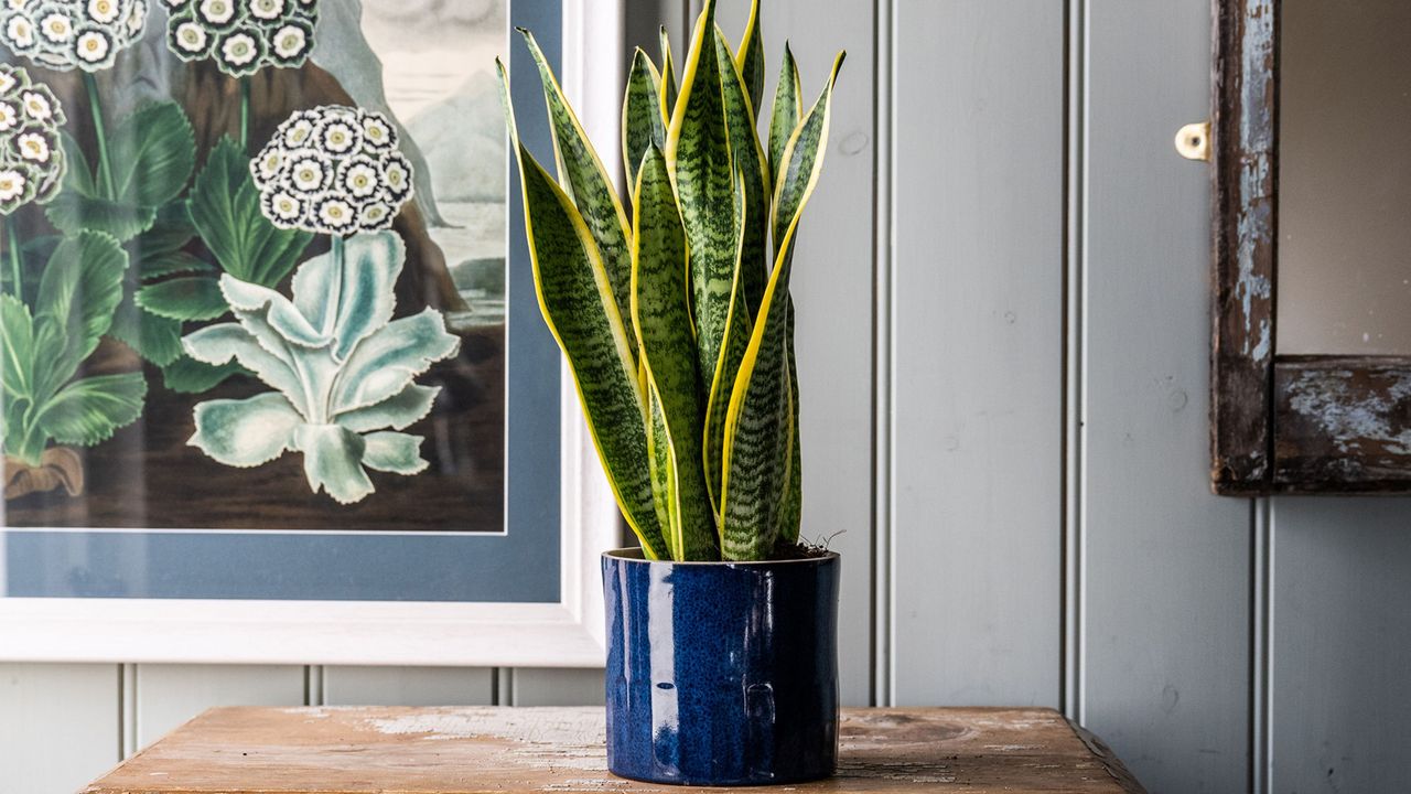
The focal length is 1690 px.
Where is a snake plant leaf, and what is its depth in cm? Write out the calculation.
Position in the image: (767, 367)
Edges: (742, 558), (840, 54)
Apparent span = √((840 - 742)² + (558 - 54)²) = 513 px
True span ≈ 31.8 cm
Distance from the camera = focal length · true span / apparent span = 1690 · 31.8 / 513 = 104.8 cm
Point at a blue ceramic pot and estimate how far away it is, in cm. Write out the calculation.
Position in the image: (721, 669)
Edges: (609, 642), (837, 698)
Apparent span = √((837 - 609)² + (698 - 642)²) = 235 px
True span ≈ 14.5 cm
Distance from the camera = focal length · true span / apparent span = 1690 · 14.5 / 235 = 104.3 cm
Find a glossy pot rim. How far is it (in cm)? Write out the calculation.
Position in the image: (719, 562)
Edges: (603, 557), (837, 559)
Apparent span = √((837 - 603)² + (559 - 557)²) = 234 px
True span ≈ 15.3 cm
Distance from the camera = focal length · true span / apparent span = 1690 · 15.3 / 234 = 110.5 cm
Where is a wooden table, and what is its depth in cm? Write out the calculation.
Position in the image: (579, 757)
Edges: (85, 792), (1108, 757)
Apparent span = √((1108 - 85)² + (792 - 757)²) = 1024 px
True span ≈ 68.0 cm
Distance from the camera = focal length · true span / apparent span = 1690 · 68.0 / 1024 = 112.2 cm
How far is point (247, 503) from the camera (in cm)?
135.8
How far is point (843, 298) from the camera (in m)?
1.332
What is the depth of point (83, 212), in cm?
136.6
